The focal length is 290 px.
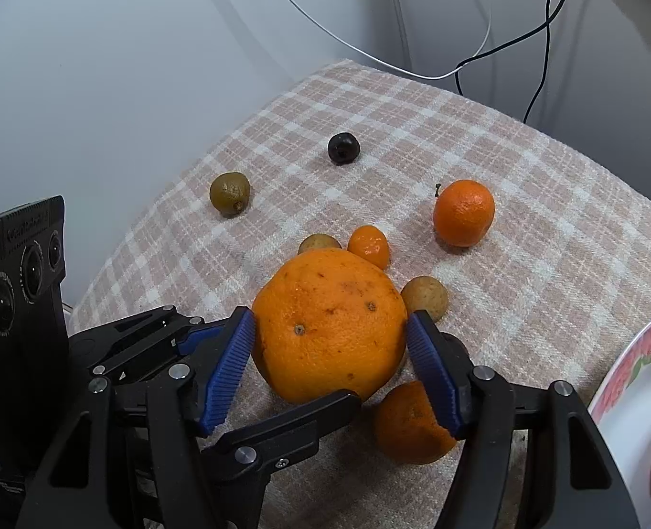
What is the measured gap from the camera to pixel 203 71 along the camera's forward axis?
229 mm

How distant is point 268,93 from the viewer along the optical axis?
29.2cm

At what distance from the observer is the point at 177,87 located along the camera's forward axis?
8.77 inches

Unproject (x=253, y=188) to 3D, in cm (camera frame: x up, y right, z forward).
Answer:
(6.2, -6.0, 23.3)

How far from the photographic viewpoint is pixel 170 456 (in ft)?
0.16

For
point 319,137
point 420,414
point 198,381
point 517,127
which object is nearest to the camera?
point 198,381

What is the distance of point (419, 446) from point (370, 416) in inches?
1.51

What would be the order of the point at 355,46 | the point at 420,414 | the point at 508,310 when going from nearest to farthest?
1. the point at 420,414
2. the point at 508,310
3. the point at 355,46

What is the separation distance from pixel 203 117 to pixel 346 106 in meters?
0.15

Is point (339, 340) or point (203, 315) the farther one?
point (203, 315)

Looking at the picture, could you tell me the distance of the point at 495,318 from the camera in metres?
0.14

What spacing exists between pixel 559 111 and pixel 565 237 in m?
0.26

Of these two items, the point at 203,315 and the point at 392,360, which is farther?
the point at 203,315

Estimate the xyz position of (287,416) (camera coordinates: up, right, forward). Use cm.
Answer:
(-5.2, -1.3, 9.0)

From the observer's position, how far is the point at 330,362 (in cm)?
10.6

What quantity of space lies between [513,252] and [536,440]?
118 millimetres

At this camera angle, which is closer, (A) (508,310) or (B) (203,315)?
(A) (508,310)

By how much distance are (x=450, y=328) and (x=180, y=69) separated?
12.17 inches

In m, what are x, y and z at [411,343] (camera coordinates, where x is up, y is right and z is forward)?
(-0.032, 0.034, 0.109)

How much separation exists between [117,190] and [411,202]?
280 millimetres

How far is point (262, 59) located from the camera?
0.26m

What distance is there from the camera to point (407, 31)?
33.7 centimetres

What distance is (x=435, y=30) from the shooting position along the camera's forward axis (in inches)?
11.85
